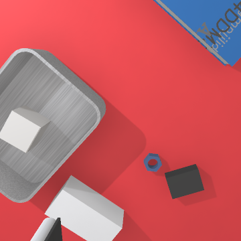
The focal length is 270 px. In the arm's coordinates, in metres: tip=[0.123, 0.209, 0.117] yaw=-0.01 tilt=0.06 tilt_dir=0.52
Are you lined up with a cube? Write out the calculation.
Cube: at (24, 128)
Where the gripper would land: (144, 134)
Error right in the picture ~ -0.129 m
Error up in the picture ~ 0.018 m
Picture right, in the arm's axes = (cos(yaw), sin(yaw)) = (cos(-0.01), sin(-0.01)) = (1.000, -0.010)
Picture up, in the arm's axes = (-sin(yaw), cos(yaw)) = (0.010, 1.000)
Move = error right * picture right + error up * picture up = -0.129 * (1.000, -0.010) + 0.018 * (0.010, 1.000) = (-0.129, 0.019) m
New position = tip + move = (0.123, 0.209) + (-0.129, 0.019) = (-0.006, 0.228) m
Length of the move = sqrt((-0.129)**2 + 0.019**2) = 0.130 m
Lined up (within 0.02 m)? 0.130 >= 0.02, so no
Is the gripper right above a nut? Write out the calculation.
Nut: at (155, 167)
Where the gripper would land: (144, 134)
Error right in the picture ~ 0.011 m
Error up in the picture ~ -0.039 m
Picture right, in the arm's axes = (cos(yaw), sin(yaw)) = (cos(-0.01), sin(-0.01)) = (1.000, -0.010)
Picture up, in the arm's axes = (-sin(yaw), cos(yaw)) = (0.010, 1.000)
Move = error right * picture right + error up * picture up = 0.011 * (1.000, -0.010) + (-0.039) * (0.010, 1.000) = (0.011, -0.039) m
New position = tip + move = (0.123, 0.209) + (0.011, -0.039) = (0.134, 0.170) m
Length of the move = sqrt(0.011**2 + (-0.039)**2) = 0.041 m
Lined up (within 0.02 m)? 0.041 >= 0.02, so no
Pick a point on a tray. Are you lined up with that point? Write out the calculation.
Tray: at (42, 98)
Where the gripper would land: (144, 134)
Error right in the picture ~ -0.119 m
Error up in the picture ~ 0.045 m
Picture right, in the arm's axes = (cos(yaw), sin(yaw)) = (cos(-0.01), sin(-0.01)) = (1.000, -0.010)
Picture up, in the arm's axes = (-sin(yaw), cos(yaw)) = (0.010, 1.000)
Move = error right * picture right + error up * picture up = -0.119 * (1.000, -0.010) + 0.045 * (0.010, 1.000) = (-0.119, 0.046) m
New position = tip + move = (0.123, 0.209) + (-0.119, 0.046) = (0.004, 0.255) m
Length of the move = sqrt((-0.119)**2 + 0.046**2) = 0.128 m
Lined up (within 0.02 m)? 0.128 >= 0.02, so no
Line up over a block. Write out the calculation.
Block: at (184, 181)
Where the gripper would land: (144, 134)
Error right in the picture ~ 0.047 m
Error up in the picture ~ -0.054 m
Picture right, in the arm's axes = (cos(yaw), sin(yaw)) = (cos(-0.01), sin(-0.01)) = (1.000, -0.010)
Picture up, in the arm's axes = (-sin(yaw), cos(yaw)) = (0.010, 1.000)
Move = error right * picture right + error up * picture up = 0.047 * (1.000, -0.010) + (-0.054) * (0.010, 1.000) = (0.046, -0.054) m
New position = tip + move = (0.123, 0.209) + (0.046, -0.054) = (0.169, 0.155) m
Length of the move = sqrt(0.046**2 + (-0.054)**2) = 0.071 m
Already lined up (within 0.02 m)? 0.071 >= 0.02, so no
